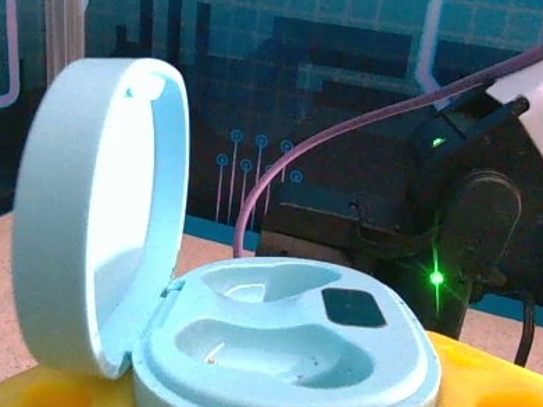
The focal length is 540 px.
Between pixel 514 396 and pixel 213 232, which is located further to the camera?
pixel 213 232

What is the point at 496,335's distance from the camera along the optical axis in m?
0.59

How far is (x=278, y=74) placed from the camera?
2.259ft

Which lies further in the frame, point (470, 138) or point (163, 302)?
point (470, 138)

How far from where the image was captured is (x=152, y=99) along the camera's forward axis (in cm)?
8.5

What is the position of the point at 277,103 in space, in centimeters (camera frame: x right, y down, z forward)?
(0.7, -13.1, 70.3)

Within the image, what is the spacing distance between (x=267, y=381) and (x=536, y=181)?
0.774 feet

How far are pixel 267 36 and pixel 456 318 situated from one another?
48.2 centimetres

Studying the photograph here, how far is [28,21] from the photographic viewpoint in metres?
0.71

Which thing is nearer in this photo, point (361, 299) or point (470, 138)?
point (361, 299)

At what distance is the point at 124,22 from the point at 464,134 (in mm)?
599

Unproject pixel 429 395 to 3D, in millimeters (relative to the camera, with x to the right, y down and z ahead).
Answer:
(18, 22, 62)

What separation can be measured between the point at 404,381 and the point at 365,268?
23.8 centimetres

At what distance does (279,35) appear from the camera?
0.67m

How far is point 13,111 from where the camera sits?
2.396 feet

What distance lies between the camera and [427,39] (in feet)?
2.02

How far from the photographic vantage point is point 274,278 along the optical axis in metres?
0.10
